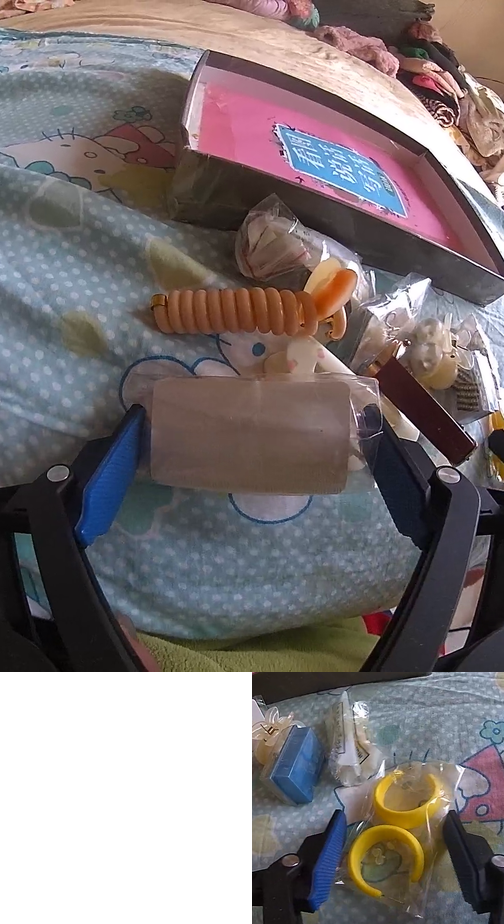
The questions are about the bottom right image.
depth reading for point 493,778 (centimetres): 11.7
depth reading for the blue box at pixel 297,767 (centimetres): 12.8
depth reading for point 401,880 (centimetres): 10.9
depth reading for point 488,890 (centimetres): 6.8
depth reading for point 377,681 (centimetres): 17.8
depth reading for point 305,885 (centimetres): 7.3
